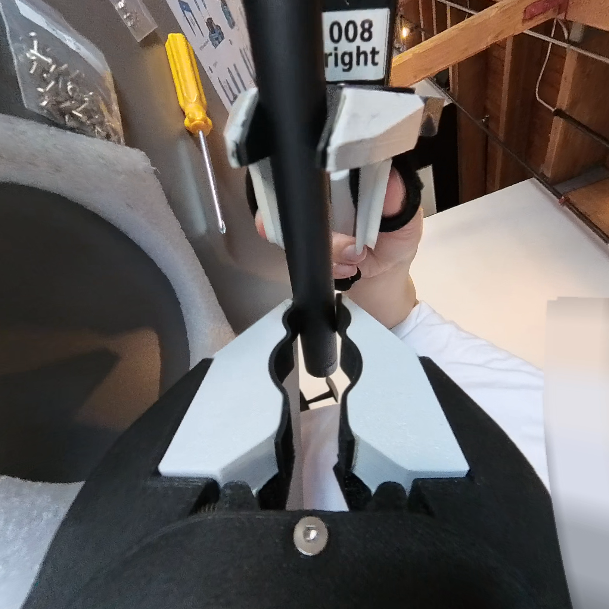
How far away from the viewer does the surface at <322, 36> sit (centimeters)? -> Roughly 7.4 centimeters
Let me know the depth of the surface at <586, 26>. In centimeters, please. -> Roughly 206.7 centimeters
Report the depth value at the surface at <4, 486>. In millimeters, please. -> Roughly 64 millimeters
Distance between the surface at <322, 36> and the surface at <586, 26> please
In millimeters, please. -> Roughly 3284 millimeters
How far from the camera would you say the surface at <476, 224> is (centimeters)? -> Roughly 288.4 centimeters
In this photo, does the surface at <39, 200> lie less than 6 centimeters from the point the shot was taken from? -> No
